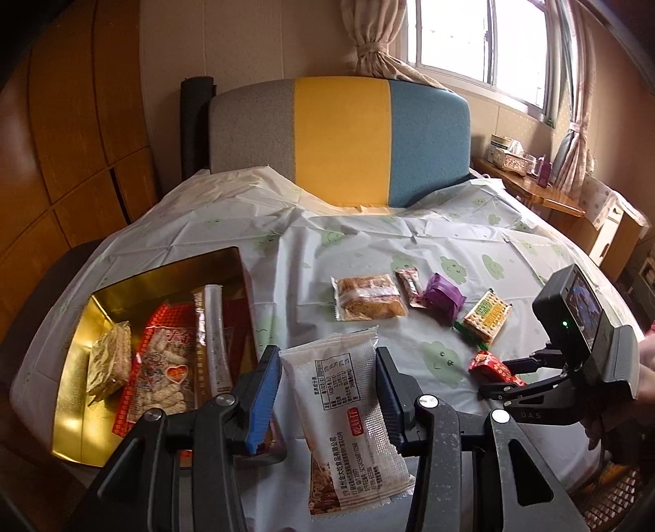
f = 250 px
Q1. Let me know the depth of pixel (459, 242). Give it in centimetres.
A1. About 44.3 cm from the camera.

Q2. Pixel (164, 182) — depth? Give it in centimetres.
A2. Around 116.6 cm.

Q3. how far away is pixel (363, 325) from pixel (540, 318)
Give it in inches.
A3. Roughly 7.8 in in a straight line.

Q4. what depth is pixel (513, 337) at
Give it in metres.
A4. 0.276 m, roughly.

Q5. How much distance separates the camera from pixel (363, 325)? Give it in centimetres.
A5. That's 29.4 cm.

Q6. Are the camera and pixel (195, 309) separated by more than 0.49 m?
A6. no

